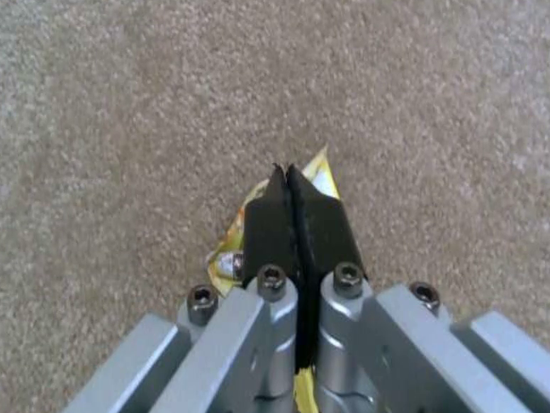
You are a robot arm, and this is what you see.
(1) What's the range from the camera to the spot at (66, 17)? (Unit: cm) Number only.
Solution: 21.8
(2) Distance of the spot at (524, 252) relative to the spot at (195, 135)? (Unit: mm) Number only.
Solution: 203
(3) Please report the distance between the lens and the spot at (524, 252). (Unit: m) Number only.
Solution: 0.211
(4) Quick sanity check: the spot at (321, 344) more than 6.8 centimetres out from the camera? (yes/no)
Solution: yes
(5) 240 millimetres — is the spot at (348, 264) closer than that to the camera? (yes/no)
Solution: yes
